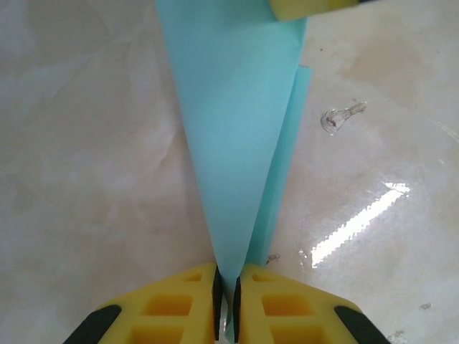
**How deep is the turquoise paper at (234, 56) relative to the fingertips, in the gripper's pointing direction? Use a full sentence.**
The approach-axis offset between the TCP and the turquoise paper at (234, 56) is 0.015 meters.

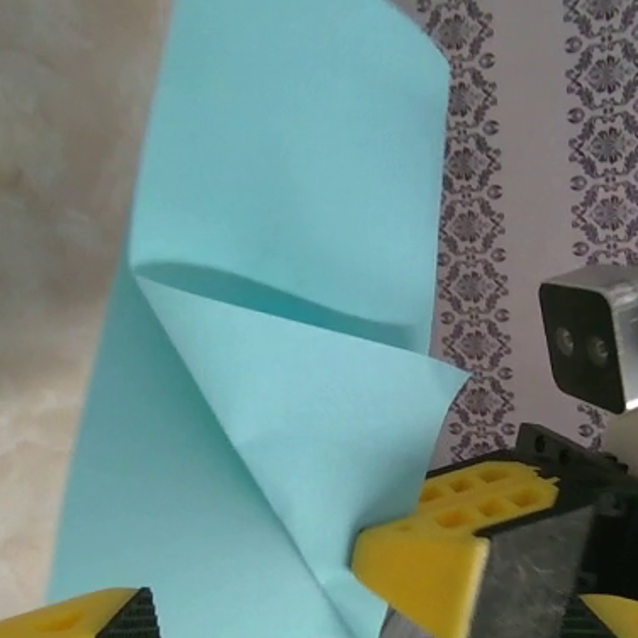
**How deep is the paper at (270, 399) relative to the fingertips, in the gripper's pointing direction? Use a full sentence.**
The approach-axis offset between the TCP and the paper at (270, 399) is 0.089 meters.

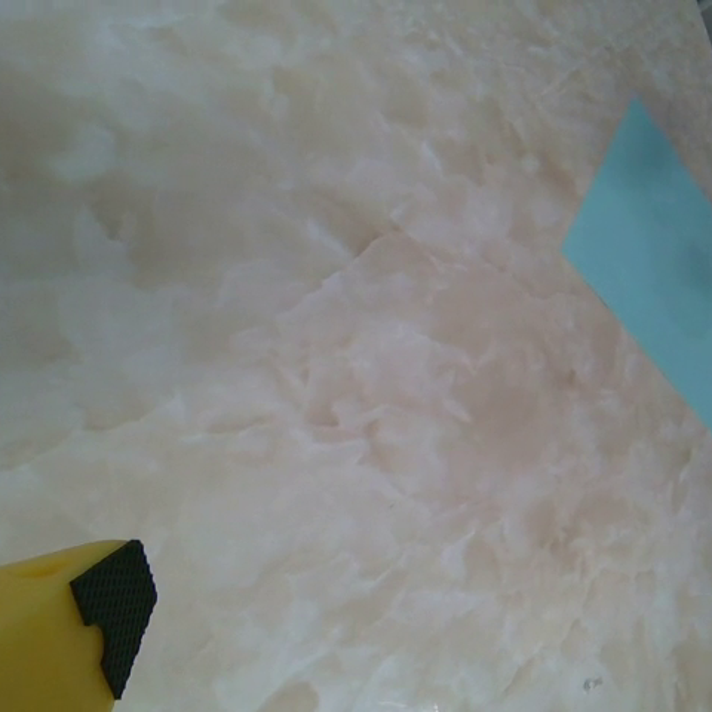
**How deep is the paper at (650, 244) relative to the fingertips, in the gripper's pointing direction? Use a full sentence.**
The approach-axis offset between the TCP and the paper at (650, 244) is 0.345 meters.

